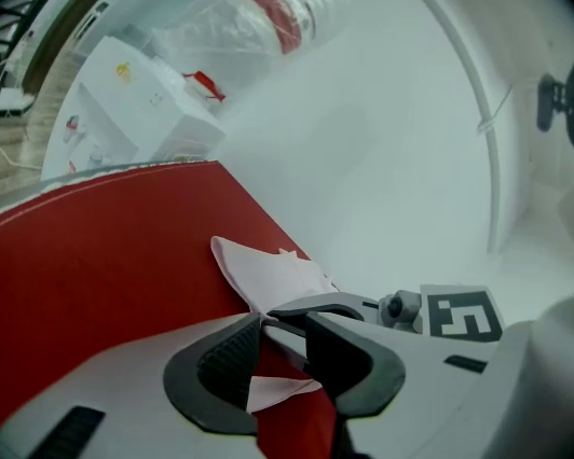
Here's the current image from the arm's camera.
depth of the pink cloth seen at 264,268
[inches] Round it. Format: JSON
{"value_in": 9}
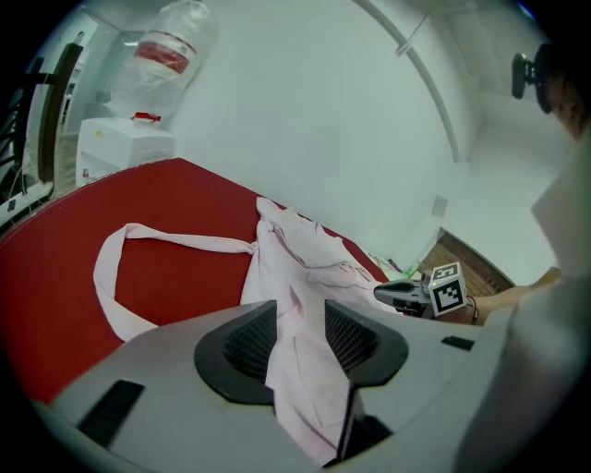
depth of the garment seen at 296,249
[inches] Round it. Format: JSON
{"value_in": 14}
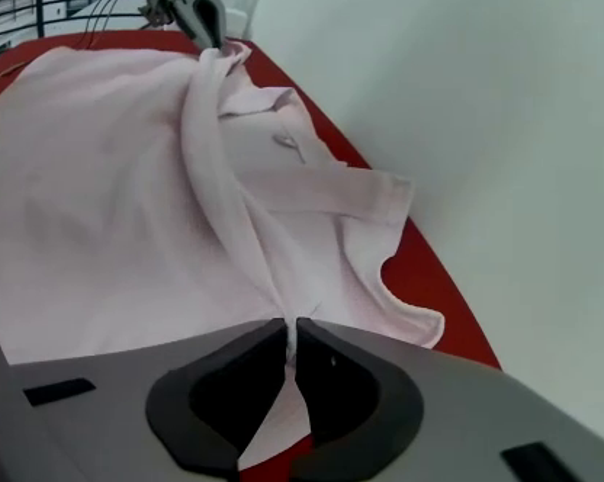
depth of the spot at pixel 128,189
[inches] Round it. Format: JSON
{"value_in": 5}
